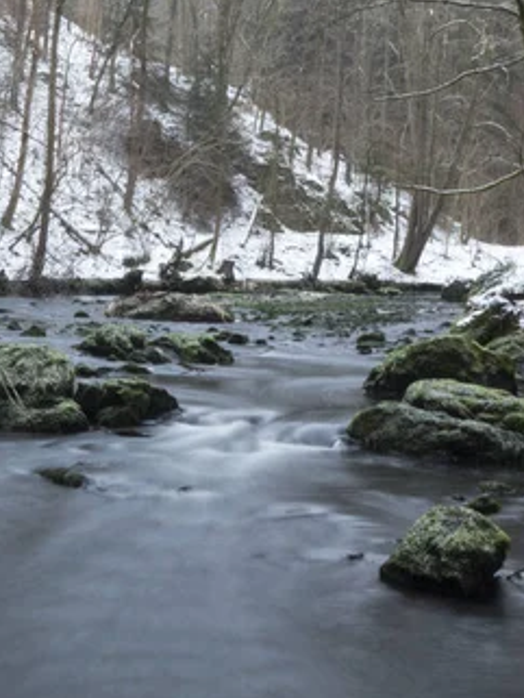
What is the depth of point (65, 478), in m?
5.672
